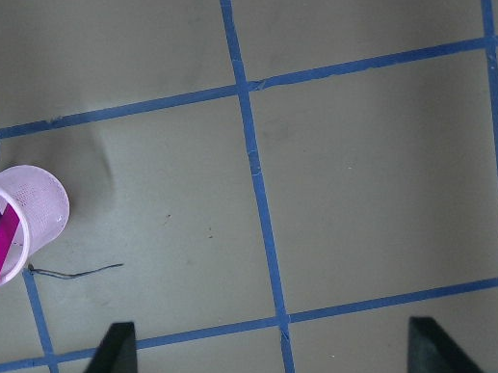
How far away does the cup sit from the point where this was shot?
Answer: The camera is 15.6 inches from the cup.
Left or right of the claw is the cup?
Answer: The answer is left.
